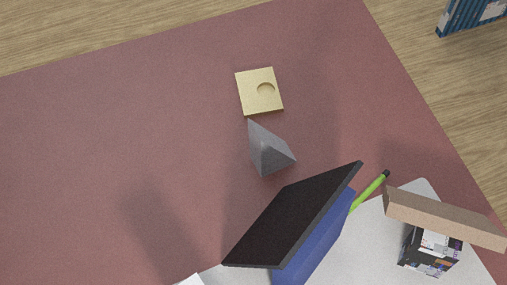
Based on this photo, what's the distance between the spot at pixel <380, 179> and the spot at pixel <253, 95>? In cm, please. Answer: around 26.7 cm
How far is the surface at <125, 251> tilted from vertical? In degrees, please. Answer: around 90 degrees
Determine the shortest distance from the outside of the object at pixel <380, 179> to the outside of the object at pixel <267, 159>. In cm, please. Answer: around 11.5 cm
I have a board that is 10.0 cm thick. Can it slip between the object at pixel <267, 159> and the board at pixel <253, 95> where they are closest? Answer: no
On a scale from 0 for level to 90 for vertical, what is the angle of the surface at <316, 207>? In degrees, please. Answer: around 65 degrees
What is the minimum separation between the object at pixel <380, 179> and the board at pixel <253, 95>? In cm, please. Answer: around 20.1 cm
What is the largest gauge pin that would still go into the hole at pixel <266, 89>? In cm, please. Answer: around 3.3 cm
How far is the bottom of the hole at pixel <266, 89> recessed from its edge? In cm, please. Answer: around 0.9 cm
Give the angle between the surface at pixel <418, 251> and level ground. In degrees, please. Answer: around 89 degrees
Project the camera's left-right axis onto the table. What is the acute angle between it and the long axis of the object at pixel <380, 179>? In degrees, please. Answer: around 44 degrees
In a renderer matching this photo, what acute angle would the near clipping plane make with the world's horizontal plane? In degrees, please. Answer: around 29 degrees
